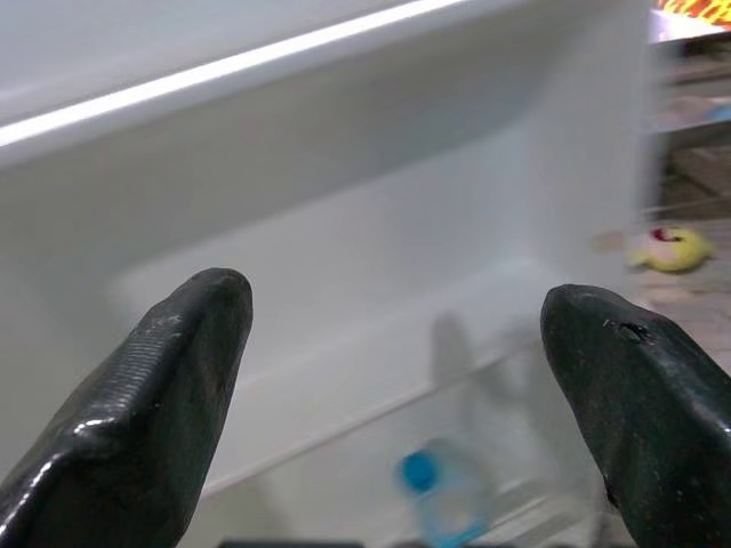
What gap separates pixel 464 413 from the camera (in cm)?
43.4

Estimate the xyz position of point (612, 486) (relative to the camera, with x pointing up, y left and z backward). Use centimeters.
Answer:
(-3.6, -4.1, -7.6)

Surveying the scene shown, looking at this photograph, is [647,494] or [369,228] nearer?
[647,494]

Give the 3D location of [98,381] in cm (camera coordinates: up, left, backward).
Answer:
(-1.5, 3.6, -6.1)

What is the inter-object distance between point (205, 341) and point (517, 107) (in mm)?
260

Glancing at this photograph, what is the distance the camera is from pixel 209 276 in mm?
90

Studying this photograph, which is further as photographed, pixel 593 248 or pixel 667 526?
pixel 593 248

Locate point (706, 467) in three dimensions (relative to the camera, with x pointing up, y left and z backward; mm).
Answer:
(-25, -44, -59)

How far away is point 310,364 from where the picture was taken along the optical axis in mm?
325

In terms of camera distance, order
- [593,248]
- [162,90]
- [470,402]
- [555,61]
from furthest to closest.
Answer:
[470,402]
[593,248]
[555,61]
[162,90]

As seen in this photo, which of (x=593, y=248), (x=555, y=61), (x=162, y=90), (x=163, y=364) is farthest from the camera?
(x=593, y=248)

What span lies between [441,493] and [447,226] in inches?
9.94

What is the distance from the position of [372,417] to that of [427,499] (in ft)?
0.577

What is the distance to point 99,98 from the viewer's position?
156 millimetres

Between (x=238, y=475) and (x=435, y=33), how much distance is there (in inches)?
10.14

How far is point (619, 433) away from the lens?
0.074m

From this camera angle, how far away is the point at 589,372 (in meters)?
0.083

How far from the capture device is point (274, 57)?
0.552 feet

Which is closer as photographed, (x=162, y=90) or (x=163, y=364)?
(x=163, y=364)

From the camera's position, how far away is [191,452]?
0.229 feet

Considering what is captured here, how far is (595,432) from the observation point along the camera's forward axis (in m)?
0.081

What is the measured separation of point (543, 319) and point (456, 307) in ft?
0.782

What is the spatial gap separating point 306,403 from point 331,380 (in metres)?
0.023
